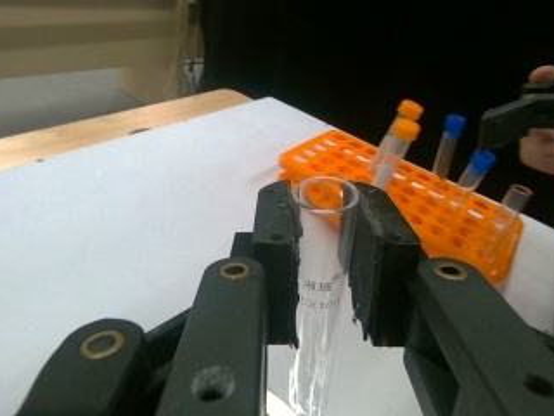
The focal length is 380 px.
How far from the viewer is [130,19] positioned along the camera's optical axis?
5.199 feet

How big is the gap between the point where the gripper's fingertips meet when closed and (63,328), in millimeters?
228

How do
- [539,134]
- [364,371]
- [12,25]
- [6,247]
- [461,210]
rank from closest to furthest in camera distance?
1. [539,134]
2. [364,371]
3. [6,247]
4. [461,210]
5. [12,25]

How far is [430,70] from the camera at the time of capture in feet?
3.365

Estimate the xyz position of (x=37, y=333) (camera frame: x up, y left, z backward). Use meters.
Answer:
(-0.084, 0.160, -0.250)

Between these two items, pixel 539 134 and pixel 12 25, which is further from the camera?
pixel 12 25

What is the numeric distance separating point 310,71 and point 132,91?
1253 mm

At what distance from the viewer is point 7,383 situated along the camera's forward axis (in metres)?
0.222

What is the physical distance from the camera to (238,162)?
474 mm

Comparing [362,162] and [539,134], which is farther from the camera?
[362,162]

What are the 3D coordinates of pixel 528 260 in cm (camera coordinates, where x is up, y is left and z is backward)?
(-5.9, -28.0, -41.2)

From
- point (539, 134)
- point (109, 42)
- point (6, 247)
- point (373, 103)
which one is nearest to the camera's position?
point (539, 134)

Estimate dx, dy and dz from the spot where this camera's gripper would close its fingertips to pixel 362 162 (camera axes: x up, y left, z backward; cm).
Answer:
(5.5, -8.8, -32.3)

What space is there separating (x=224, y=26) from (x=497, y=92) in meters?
0.968

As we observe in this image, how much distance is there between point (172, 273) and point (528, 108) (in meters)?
0.280

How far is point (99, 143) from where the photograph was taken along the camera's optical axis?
0.491 meters

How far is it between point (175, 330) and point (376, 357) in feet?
0.811

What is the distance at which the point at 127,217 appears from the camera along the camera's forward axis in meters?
0.357

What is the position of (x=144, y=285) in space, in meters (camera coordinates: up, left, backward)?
(-0.061, 0.105, -0.298)

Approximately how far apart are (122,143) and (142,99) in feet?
5.894

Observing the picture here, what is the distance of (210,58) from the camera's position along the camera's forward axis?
1.479 m

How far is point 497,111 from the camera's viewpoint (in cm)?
22.7

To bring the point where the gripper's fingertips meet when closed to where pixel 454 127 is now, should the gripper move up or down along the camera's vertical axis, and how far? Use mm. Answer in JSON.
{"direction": "up", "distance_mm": 80}

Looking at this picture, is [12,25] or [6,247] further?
[12,25]

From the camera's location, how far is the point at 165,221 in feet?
1.193

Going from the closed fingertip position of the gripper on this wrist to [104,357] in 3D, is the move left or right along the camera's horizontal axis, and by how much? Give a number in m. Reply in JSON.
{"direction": "left", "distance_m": 0.037}

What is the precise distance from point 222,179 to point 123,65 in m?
1.511
